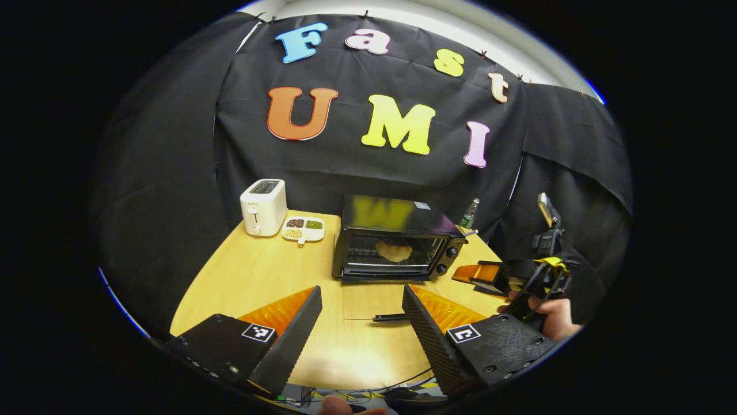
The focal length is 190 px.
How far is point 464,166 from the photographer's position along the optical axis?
88.4 centimetres

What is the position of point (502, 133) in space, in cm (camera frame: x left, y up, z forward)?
(-84.0, 55.3, 80.3)

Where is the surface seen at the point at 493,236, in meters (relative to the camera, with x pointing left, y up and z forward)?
(-0.914, -0.202, 1.097)

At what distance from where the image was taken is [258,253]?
491mm

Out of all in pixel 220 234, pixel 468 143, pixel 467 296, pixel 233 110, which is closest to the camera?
pixel 467 296

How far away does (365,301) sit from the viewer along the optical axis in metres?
0.423

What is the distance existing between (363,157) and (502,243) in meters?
1.105

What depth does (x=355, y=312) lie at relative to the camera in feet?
1.255

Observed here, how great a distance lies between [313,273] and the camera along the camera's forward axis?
48.1cm

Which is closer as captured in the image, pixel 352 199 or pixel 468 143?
pixel 352 199

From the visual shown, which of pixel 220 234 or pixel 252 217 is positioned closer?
pixel 252 217

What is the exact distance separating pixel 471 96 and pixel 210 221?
5.147 feet

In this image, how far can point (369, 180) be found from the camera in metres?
0.856

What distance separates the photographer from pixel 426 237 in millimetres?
436

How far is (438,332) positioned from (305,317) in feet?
0.276

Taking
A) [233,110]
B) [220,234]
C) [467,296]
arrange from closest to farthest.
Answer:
[467,296]
[233,110]
[220,234]

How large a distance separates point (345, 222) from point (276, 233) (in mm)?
346

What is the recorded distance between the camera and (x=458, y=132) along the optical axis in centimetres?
80.7

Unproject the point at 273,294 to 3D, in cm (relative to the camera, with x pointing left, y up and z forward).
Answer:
(23.4, -23.5, 37.4)

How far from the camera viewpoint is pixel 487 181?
933 mm

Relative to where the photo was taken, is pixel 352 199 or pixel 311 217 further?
pixel 311 217

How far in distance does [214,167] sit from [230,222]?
35.2cm

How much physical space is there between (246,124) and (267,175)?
0.312m
